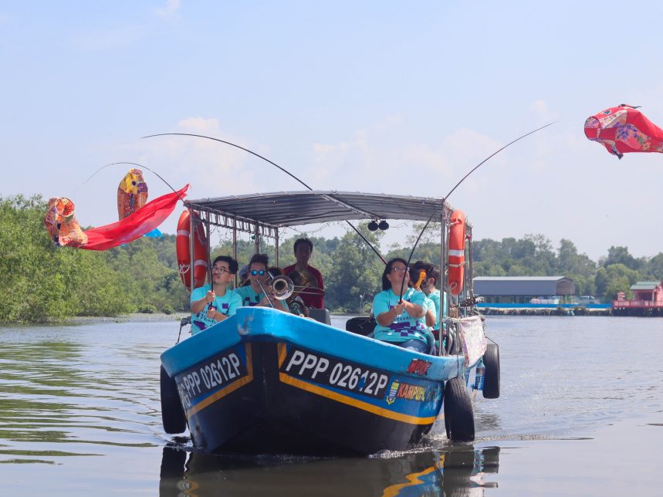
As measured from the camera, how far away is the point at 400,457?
904cm

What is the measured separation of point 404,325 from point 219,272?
1.89 meters

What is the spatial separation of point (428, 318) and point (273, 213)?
307 cm

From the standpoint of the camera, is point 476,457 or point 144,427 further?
point 144,427

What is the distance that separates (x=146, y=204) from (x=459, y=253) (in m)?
3.61

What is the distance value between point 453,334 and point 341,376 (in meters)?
3.06

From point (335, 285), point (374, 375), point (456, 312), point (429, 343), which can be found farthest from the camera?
point (335, 285)

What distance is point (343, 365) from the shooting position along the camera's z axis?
26.7 ft

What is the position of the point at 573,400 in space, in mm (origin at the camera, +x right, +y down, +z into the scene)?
(3825, 2394, 15375)

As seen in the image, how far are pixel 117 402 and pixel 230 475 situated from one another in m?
6.10

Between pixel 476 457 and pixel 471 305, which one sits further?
pixel 471 305

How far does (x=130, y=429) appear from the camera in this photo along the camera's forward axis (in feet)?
35.8

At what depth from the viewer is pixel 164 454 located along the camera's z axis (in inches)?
361

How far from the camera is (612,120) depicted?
13.2 metres

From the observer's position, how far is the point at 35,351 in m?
26.1

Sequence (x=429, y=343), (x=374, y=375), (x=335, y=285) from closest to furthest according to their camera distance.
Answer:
1. (x=374, y=375)
2. (x=429, y=343)
3. (x=335, y=285)

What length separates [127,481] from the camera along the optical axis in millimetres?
7743

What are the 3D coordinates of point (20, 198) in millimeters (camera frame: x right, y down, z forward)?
(-20215, -3235, 63105)

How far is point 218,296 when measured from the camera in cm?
947

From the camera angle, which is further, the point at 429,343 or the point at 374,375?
the point at 429,343

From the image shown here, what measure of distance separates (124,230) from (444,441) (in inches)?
170

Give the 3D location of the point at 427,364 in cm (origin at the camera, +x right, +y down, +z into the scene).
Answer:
(88, 106, 891)

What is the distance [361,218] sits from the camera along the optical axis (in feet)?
41.2
